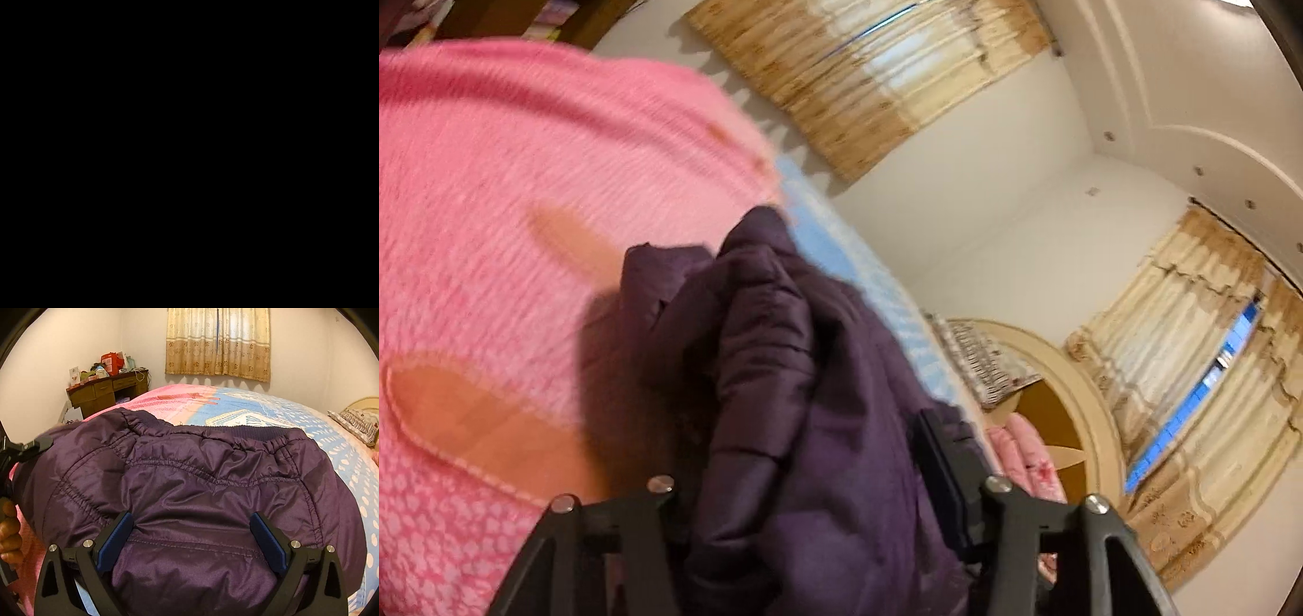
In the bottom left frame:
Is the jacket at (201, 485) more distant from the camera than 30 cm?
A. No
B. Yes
A
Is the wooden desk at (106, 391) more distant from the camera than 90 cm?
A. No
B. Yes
B
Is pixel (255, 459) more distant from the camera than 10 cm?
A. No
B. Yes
B
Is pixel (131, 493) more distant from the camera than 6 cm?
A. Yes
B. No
A
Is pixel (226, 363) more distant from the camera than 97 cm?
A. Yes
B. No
A
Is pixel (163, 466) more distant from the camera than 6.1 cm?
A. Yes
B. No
A
